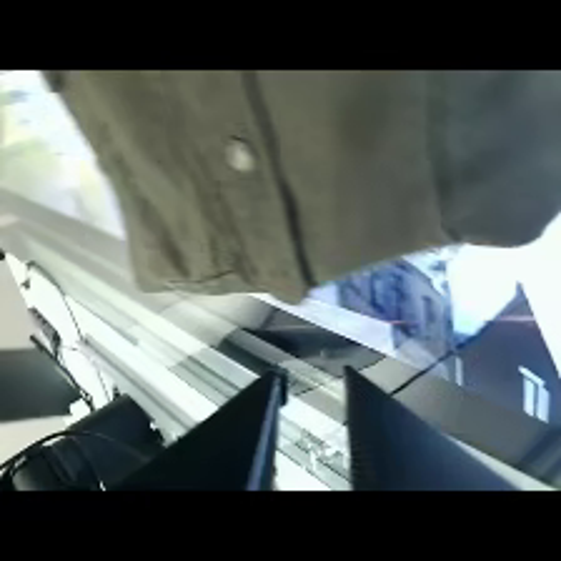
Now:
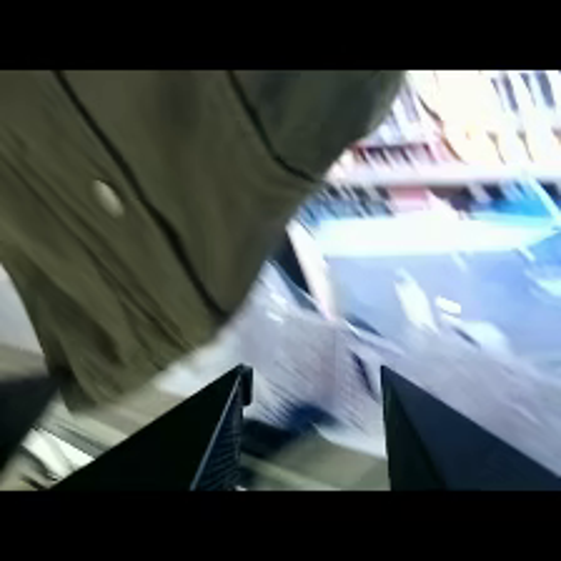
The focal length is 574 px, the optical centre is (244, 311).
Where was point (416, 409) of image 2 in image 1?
on the gripper
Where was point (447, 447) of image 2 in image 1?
on the gripper
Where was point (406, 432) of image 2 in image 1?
on the gripper
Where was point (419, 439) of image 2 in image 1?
on the gripper
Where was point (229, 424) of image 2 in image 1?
on the gripper
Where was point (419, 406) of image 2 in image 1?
on the gripper
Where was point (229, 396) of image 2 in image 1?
on the gripper
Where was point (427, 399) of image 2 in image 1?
on the gripper
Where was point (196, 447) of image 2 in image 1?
on the gripper
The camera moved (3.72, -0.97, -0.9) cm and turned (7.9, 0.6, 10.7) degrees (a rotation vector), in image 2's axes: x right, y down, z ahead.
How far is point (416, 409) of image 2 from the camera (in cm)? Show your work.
Match in image 1: it moves with the camera, so can't triangulate
Depth by eye ≈ 13.3 cm
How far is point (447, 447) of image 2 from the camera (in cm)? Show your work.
Match in image 1: it moves with the camera, so can't triangulate
Depth by eye ≈ 11.5 cm
